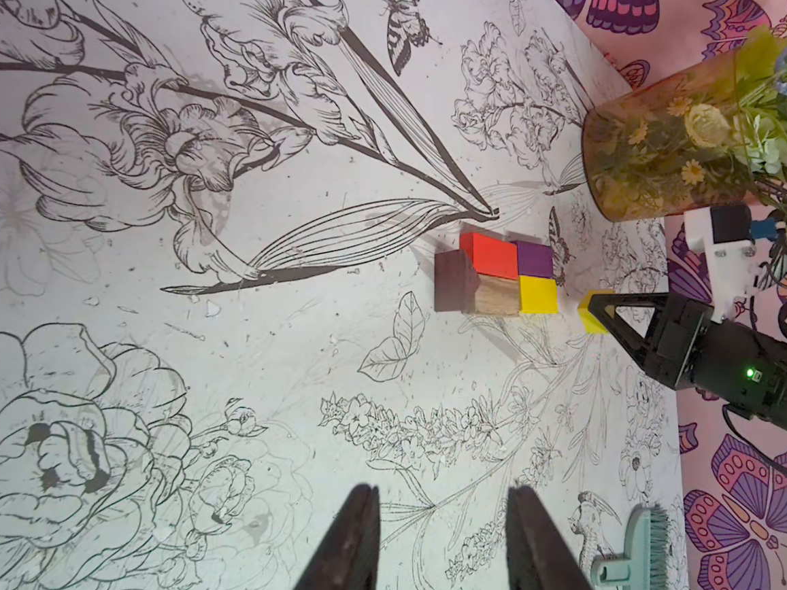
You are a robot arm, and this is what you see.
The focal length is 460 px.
In this image, how far are the gripper's fingertips from the yellow rectangular block located at (x=539, y=289), in inches?
Answer:
approx. 13.3 inches
Given the gripper's current pointing direction, how far ahead of the fingertips is the red block located at (x=493, y=255), in inches?
Answer:
approx. 10.8 inches
For alignment with the red block located at (x=493, y=255), would you move the gripper left or right?
Answer:
right
